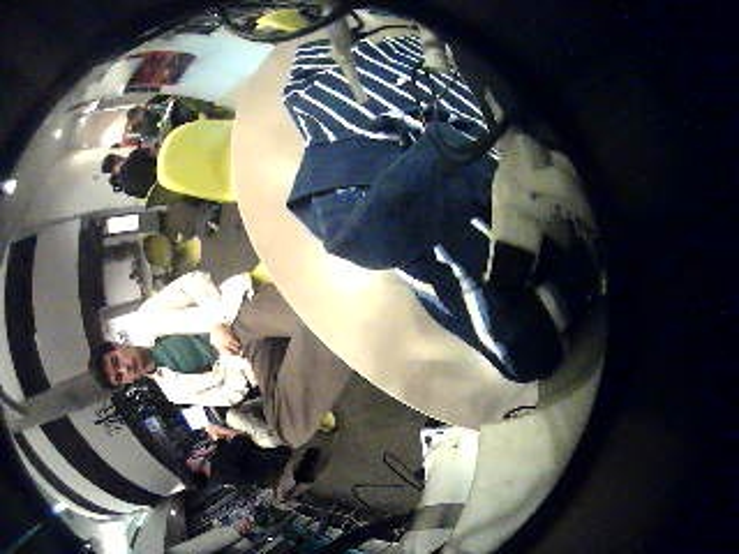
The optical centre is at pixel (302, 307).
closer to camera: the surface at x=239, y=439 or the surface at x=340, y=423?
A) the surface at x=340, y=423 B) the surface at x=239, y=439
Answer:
B
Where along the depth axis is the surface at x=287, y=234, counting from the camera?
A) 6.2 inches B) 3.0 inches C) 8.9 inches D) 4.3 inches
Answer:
C
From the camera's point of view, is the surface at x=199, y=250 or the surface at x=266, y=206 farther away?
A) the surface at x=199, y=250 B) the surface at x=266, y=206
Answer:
A
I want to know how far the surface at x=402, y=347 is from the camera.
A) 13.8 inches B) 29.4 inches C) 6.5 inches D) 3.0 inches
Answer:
C
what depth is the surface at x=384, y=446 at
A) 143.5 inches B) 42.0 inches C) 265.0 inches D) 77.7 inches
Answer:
B
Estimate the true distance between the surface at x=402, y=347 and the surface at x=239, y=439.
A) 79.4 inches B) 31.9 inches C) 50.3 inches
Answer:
C
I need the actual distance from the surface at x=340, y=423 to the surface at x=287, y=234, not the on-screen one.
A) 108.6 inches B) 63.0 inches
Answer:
B
